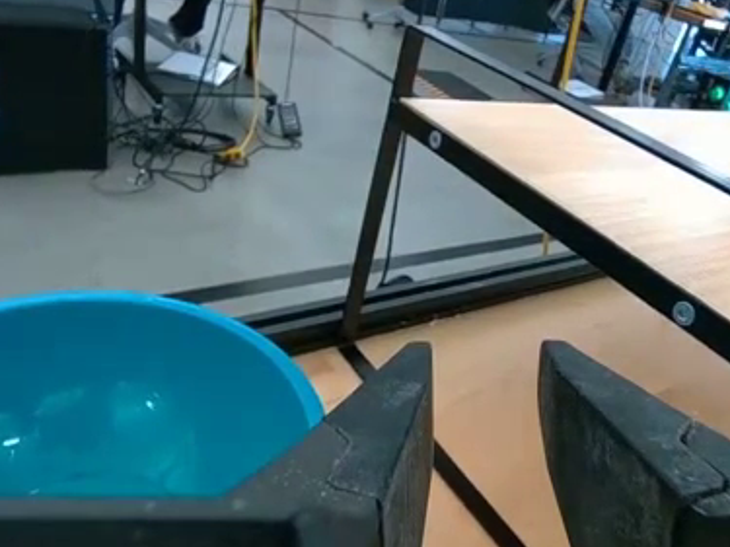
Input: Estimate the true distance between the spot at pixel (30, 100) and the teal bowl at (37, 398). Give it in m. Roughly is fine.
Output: 2.0 m.
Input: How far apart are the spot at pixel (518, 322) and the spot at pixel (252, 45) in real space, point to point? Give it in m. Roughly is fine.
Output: 2.7 m.
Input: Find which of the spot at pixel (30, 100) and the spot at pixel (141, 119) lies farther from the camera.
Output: The spot at pixel (141, 119).
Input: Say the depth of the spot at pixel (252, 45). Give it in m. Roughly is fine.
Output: 2.8 m.
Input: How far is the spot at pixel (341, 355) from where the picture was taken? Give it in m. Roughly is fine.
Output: 0.4 m.
